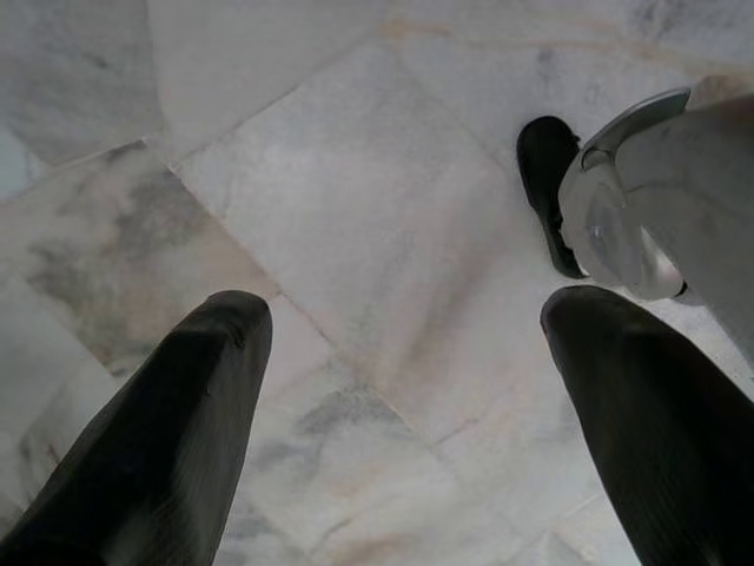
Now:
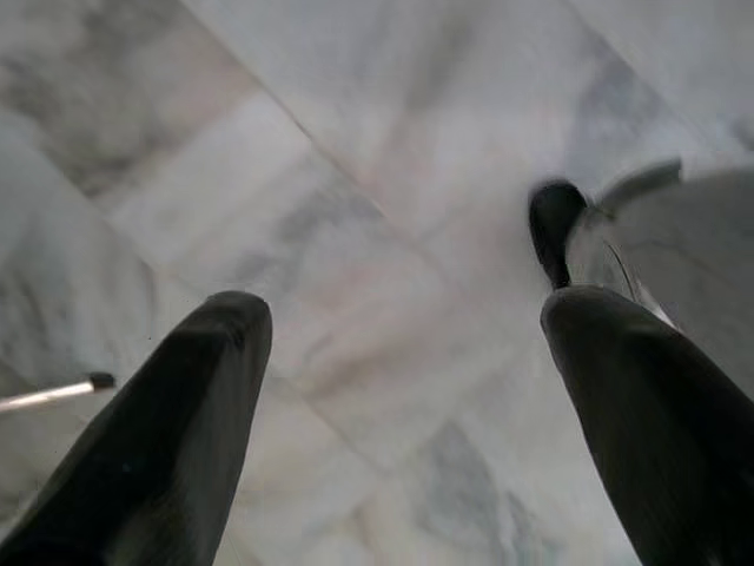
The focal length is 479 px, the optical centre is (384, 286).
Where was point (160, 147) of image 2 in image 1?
hidden
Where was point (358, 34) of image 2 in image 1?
[380, 260]
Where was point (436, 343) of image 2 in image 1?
[447, 532]
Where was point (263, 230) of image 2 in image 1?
[285, 423]
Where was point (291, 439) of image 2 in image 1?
out of view
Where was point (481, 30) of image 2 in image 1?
[495, 265]
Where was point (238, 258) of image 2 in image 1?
[261, 446]
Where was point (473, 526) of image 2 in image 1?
out of view
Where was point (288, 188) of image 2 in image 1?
[310, 388]
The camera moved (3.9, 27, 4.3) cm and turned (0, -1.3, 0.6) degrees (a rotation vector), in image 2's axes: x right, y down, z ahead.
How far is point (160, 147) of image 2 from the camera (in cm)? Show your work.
Match in image 1: hidden, so can't triangulate
Estimated depth ≈ 63.9 cm
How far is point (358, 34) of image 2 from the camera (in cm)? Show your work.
Match in image 1: (380, 260)
Lens distortion: small
Without the rotation = (380, 260) rotated by (0, 1.3, -0.6) degrees = (391, 260)
Parallax in y = 260 − 34 = 226 px
Pixels from centre = 260 − 286 = -26 px
Depth = (focal length × move down − pixels from centre × move ahead) / parallax = (479 × 27 − (-26) × 4.3) / 226 = (12933 − (-111.8)) / 226 = 13044.8 / 226 = 57.7 cm
